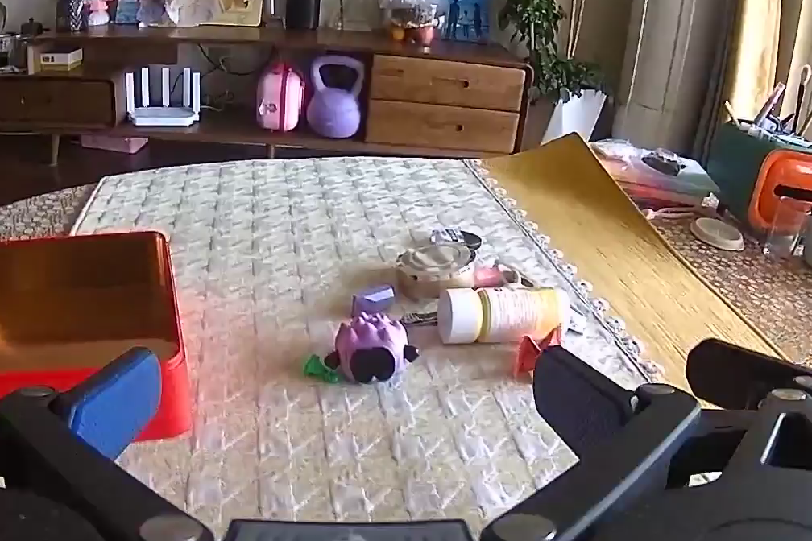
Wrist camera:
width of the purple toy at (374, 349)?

5.6 centimetres

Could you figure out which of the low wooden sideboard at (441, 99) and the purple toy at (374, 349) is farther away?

The low wooden sideboard

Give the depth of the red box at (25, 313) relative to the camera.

46.1 centimetres

